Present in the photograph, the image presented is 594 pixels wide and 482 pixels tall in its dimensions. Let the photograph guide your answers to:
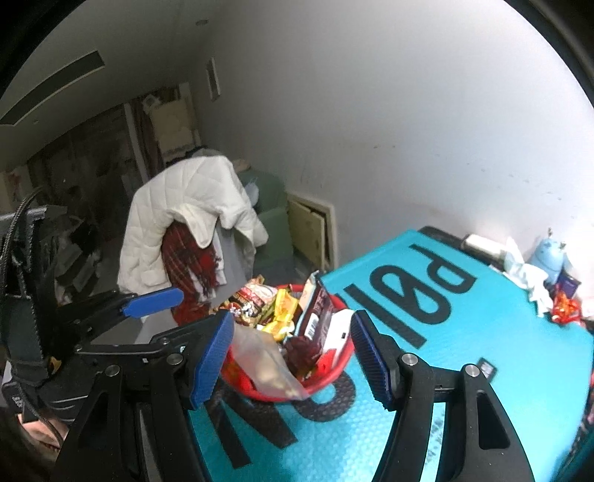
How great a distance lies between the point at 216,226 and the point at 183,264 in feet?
0.690

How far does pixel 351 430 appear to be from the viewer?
0.647 ft

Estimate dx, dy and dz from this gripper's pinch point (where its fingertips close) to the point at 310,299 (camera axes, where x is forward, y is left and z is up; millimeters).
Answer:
(117, -18, -14)

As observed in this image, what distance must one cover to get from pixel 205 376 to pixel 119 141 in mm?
3867

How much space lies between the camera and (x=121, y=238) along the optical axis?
2.867 meters

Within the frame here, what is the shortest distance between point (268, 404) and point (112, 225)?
390.0 centimetres

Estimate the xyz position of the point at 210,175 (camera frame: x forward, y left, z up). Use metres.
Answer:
(0.647, 0.254, 0.240)

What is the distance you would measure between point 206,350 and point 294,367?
0.161 metres

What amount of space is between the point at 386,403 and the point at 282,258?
1.199m

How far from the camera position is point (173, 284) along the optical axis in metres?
0.803

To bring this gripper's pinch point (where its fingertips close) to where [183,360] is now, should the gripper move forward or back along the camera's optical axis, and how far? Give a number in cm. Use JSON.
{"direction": "back", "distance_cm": 5.6}

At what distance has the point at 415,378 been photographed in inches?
2.46

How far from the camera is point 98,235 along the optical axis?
8.643ft

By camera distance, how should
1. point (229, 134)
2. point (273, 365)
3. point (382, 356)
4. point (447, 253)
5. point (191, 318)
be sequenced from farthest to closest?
point (229, 134)
point (191, 318)
point (447, 253)
point (273, 365)
point (382, 356)

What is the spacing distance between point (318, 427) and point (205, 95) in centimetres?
263.8

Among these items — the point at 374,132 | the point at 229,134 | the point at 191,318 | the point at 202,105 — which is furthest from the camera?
the point at 202,105

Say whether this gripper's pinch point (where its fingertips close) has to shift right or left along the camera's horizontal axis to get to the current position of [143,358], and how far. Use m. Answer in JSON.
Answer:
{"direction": "left", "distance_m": 0.085}

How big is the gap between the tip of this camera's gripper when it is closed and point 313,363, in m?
0.124

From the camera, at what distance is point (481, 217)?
0.409 metres

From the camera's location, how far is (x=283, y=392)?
0.642 ft

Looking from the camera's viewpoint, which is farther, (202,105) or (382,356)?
(202,105)

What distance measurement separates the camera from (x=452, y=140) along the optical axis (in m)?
0.399

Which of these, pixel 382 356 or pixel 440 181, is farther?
pixel 440 181

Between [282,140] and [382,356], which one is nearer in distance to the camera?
[382,356]

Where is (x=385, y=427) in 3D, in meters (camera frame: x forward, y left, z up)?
(0.190, -0.107, -0.200)

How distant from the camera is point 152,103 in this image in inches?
82.33

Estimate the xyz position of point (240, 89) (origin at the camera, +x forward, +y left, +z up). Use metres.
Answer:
(1.199, 0.346, 1.085)
